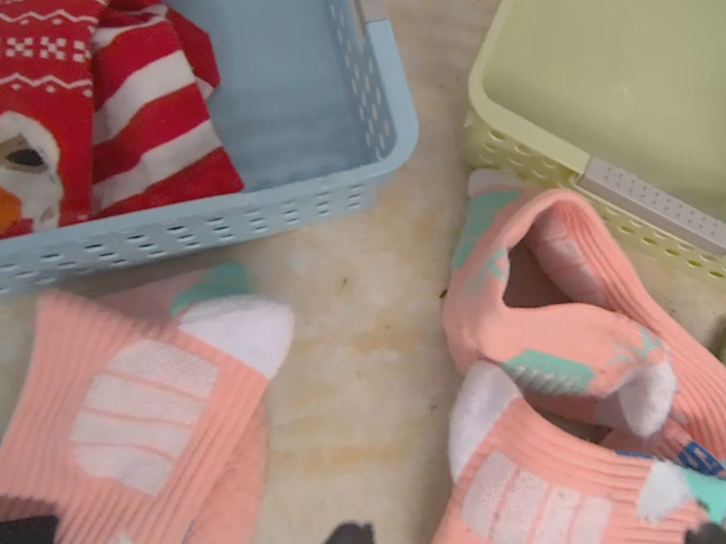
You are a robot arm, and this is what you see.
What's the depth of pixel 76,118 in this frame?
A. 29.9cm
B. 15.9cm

A

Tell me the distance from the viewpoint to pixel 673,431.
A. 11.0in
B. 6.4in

A

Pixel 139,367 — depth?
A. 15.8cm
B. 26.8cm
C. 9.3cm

B

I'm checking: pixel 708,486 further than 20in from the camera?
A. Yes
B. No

B

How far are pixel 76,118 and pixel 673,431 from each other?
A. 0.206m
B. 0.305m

B

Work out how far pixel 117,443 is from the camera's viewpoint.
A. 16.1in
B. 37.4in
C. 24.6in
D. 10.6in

D

